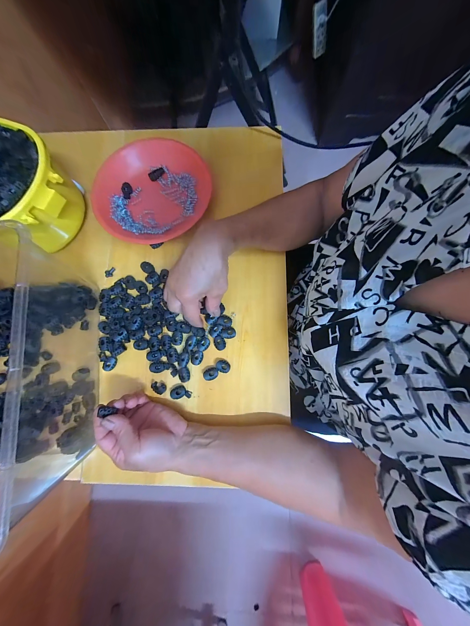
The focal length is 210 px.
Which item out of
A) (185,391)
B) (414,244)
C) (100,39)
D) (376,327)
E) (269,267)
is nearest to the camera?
(414,244)

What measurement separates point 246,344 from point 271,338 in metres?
0.041

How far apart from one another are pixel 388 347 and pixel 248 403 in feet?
0.658

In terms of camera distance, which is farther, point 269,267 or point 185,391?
point 269,267

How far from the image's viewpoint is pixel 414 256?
0.551 ft

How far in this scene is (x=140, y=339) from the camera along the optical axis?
0.323 metres

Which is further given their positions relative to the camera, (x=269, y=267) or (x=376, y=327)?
(x=269, y=267)

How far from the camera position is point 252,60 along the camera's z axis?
0.944 m

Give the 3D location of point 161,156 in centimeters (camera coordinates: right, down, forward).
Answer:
(-13.2, -28.0, 37.5)

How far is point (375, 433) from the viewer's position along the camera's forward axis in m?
0.185

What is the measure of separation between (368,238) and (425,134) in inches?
3.25

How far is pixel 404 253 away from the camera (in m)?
0.173

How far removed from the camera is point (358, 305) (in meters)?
0.204

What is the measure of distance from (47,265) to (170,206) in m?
0.222

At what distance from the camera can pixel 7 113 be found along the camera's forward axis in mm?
502

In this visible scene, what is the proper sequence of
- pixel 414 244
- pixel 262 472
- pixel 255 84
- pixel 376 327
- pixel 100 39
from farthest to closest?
1. pixel 255 84
2. pixel 100 39
3. pixel 262 472
4. pixel 376 327
5. pixel 414 244

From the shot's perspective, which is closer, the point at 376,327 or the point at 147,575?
the point at 376,327

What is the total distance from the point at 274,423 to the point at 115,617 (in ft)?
3.031

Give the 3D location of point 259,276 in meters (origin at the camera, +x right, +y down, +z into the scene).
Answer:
(0.039, -0.059, 0.340)

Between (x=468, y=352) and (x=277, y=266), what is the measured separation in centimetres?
24.7

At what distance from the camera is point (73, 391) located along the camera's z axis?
0.311 meters

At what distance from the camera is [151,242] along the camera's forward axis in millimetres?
334

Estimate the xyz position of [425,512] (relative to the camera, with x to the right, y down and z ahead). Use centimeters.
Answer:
(14.0, 14.7, 15.4)
